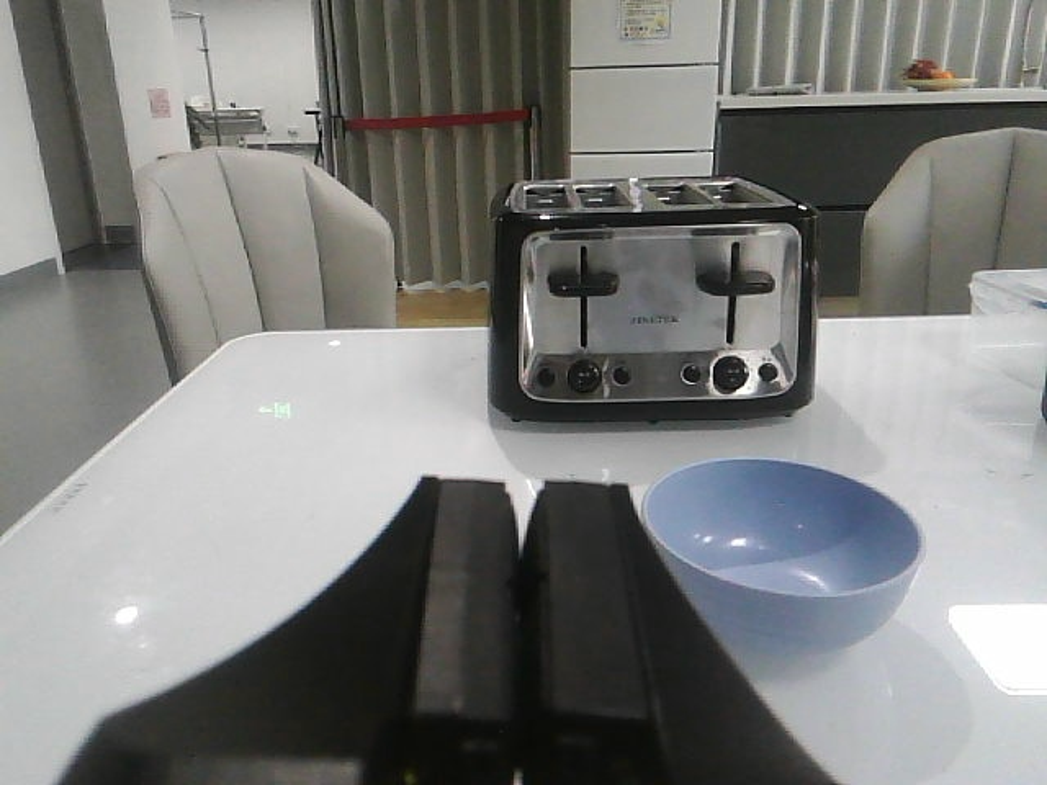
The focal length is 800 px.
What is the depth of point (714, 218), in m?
0.62
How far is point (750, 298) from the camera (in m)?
0.63
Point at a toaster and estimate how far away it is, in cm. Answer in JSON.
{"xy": [653, 295], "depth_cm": 62.9}
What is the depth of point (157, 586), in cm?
46.0
